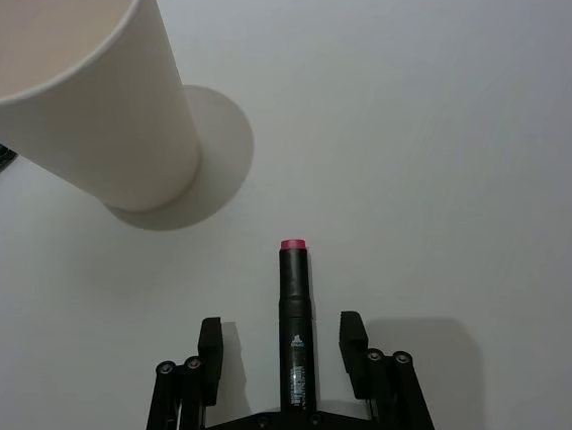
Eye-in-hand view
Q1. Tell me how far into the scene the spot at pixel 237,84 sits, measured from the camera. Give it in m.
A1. about 0.244 m

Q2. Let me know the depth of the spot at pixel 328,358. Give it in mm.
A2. about 194 mm

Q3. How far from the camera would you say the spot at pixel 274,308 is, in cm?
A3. about 20.2 cm

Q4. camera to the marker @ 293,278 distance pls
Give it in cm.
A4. about 19.2 cm

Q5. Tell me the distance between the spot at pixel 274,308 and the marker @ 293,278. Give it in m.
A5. about 0.021 m

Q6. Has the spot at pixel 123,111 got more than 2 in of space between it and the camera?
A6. yes

